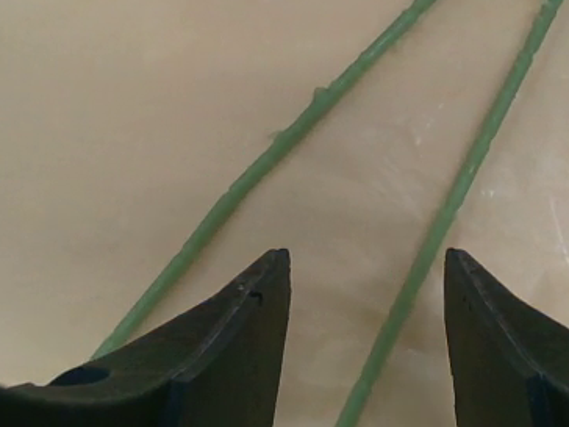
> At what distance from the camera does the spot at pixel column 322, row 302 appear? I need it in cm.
Approx. 18 cm.
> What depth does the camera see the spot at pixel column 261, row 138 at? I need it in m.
Approx. 0.19 m.
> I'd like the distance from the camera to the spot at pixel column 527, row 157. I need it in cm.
Approx. 17 cm.
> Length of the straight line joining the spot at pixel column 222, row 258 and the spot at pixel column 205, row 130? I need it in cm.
Approx. 4 cm.
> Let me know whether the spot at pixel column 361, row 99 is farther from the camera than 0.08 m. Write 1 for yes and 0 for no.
1
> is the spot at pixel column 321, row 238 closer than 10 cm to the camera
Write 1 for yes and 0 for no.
0
